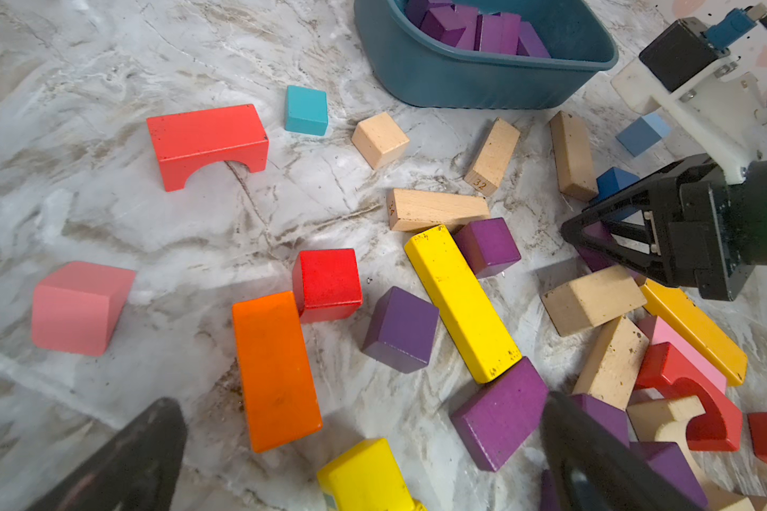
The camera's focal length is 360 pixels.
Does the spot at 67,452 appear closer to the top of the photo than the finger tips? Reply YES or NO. NO
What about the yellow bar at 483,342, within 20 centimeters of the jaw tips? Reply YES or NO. YES
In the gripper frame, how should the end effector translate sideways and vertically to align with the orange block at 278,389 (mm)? left by 35 millimeters; down by 42 millimeters
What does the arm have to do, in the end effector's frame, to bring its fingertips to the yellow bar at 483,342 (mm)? right by 69 millimeters; down by 71 millimeters; forward by 89 millimeters
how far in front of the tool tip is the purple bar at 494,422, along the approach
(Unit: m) 0.058 meters
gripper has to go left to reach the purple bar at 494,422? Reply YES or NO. NO
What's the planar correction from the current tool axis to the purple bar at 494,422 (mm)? right by 68 millimeters; down by 91 millimeters
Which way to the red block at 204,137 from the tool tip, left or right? left
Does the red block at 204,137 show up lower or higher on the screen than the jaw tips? higher
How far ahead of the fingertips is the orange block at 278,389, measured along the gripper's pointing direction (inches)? 1.5 inches
